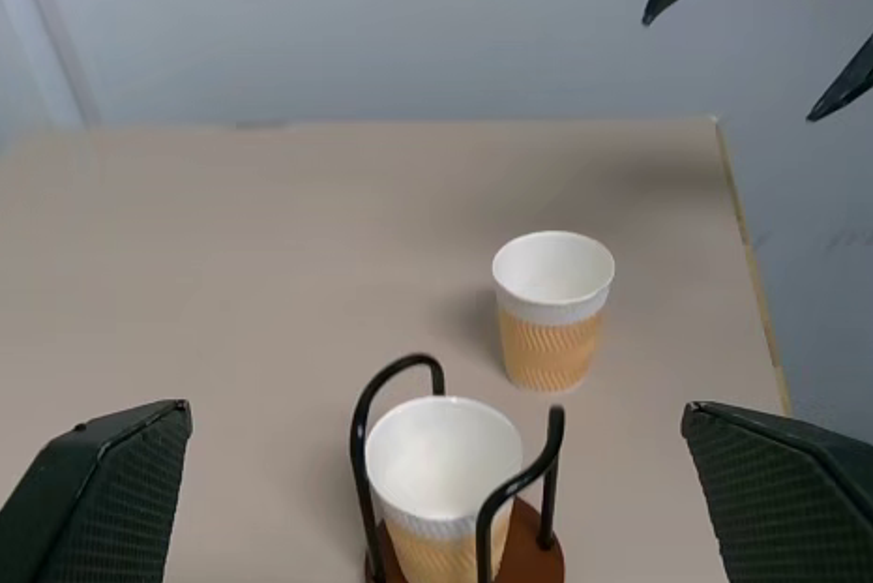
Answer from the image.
1. I'd like to know the width of the tan paper cup at 553,276. Reply in plain English.
Width-wise, the tan paper cup at 553,276 comes in at 5.9cm.
2. Determine the length of the tan paper cup at 553,276. Reply in plain English.
End to end, the tan paper cup at 553,276 spans about 9.8cm.
3. What's the depth to the tan paper cup at 553,276? Reply in plain English.
The camera sees the tan paper cup at 553,276 at a depth of 46.8cm.
